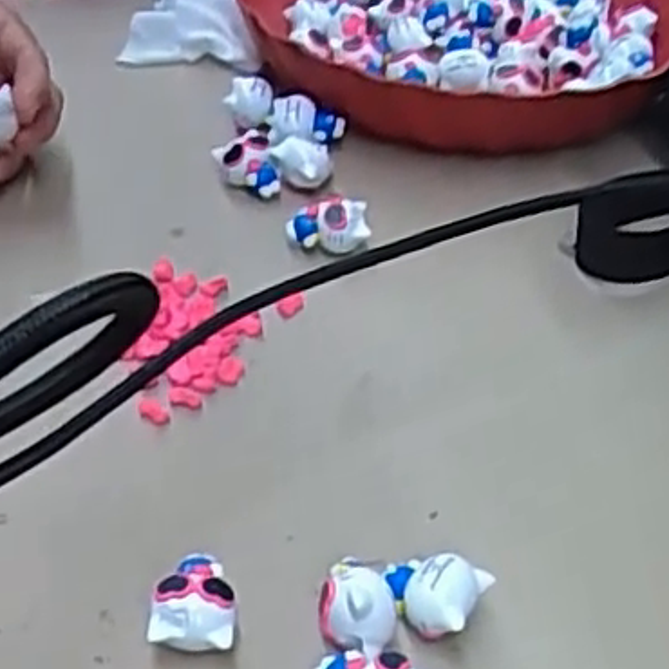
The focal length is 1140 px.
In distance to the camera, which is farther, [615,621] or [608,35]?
[608,35]

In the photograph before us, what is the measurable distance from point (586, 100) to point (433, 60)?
0.327 ft

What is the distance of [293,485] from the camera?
39.1cm

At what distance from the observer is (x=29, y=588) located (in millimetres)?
353

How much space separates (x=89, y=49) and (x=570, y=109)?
26.9cm

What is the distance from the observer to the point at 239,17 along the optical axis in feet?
1.99

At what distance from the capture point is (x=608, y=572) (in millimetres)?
377

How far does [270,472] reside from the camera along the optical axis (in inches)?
15.53

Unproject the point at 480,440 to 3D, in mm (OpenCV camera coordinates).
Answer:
(52, 38, 412)

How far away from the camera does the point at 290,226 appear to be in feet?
1.63

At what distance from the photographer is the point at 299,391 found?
1.414ft

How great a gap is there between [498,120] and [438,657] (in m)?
0.27

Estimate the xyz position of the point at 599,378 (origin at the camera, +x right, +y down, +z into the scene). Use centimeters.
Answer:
(10.2, 1.7, 44.6)

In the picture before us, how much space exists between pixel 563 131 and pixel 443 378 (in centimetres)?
17.3

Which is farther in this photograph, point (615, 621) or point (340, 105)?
point (340, 105)

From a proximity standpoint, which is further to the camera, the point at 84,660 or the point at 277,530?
the point at 277,530

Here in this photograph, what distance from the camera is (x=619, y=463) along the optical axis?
412 mm

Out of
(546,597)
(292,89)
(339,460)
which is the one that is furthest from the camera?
(292,89)

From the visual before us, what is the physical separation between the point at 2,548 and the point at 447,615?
0.14 m

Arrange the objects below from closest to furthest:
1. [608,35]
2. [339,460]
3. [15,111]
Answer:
1. [339,460]
2. [15,111]
3. [608,35]

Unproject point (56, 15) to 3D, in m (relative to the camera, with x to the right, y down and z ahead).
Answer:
(-0.159, -0.183, 0.658)

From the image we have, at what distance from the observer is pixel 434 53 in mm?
609

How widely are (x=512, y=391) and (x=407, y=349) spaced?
4.6 cm
